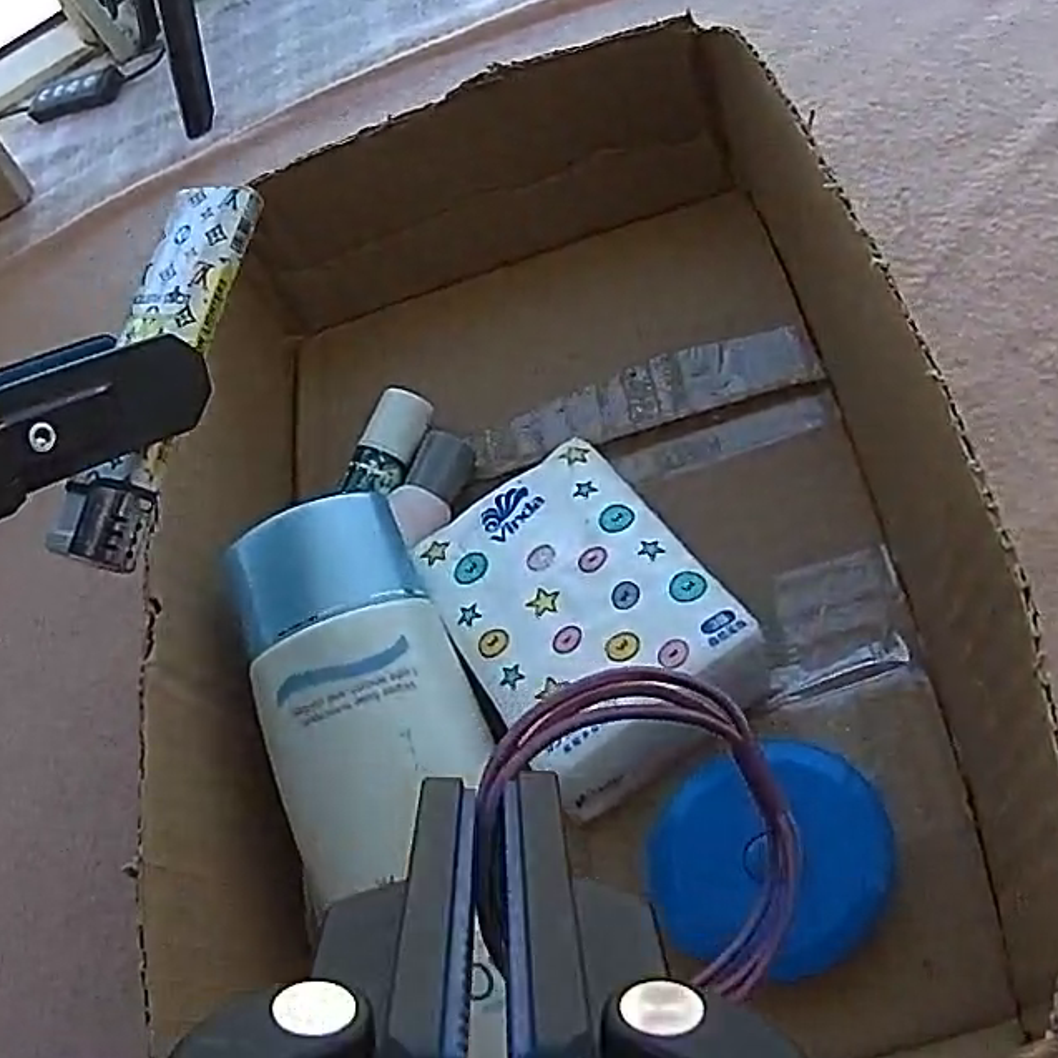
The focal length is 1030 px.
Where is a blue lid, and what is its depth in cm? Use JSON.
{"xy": [311, 562], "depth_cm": 22.7}
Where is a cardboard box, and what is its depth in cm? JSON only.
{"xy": [615, 201], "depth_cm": 29.9}
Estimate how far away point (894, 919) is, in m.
0.189
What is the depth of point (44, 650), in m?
0.321
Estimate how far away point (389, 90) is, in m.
0.392
